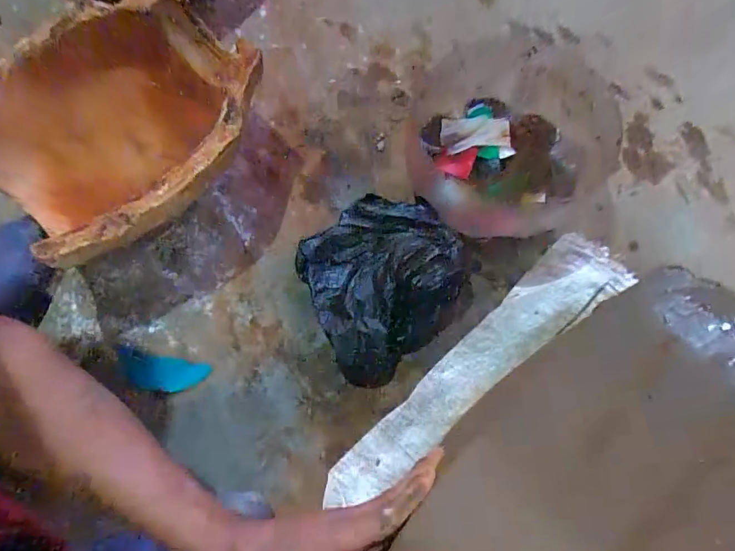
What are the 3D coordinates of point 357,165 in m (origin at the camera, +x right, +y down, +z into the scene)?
(-0.015, -0.160, 0.632)

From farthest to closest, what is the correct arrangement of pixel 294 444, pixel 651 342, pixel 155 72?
pixel 155 72
pixel 294 444
pixel 651 342

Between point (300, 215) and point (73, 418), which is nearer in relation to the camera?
point (73, 418)

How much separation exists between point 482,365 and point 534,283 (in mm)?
127

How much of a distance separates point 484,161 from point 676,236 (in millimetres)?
304

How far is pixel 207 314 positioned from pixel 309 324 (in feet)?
0.448

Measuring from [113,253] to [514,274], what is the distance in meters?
0.520

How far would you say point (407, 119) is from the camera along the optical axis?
1.992ft

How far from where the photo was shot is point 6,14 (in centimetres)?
69.3

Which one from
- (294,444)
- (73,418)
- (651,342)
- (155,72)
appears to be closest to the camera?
(73,418)

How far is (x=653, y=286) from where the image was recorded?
0.373m

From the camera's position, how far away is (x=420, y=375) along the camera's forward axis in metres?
0.534

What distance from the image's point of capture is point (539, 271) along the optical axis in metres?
0.566

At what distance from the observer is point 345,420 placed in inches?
20.55

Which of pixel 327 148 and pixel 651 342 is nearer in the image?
pixel 651 342

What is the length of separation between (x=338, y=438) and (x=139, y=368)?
0.262 m

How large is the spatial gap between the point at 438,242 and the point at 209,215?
1.017 feet

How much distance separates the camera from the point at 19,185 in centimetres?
51.8

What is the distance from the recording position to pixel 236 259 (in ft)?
1.930

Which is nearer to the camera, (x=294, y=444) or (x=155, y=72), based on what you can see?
(x=294, y=444)

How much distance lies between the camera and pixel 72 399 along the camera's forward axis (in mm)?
334

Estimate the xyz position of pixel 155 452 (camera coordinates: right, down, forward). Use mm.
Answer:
(-171, 142, 350)

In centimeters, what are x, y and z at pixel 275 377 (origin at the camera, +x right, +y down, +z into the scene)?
(-11.4, 12.5, 53.6)
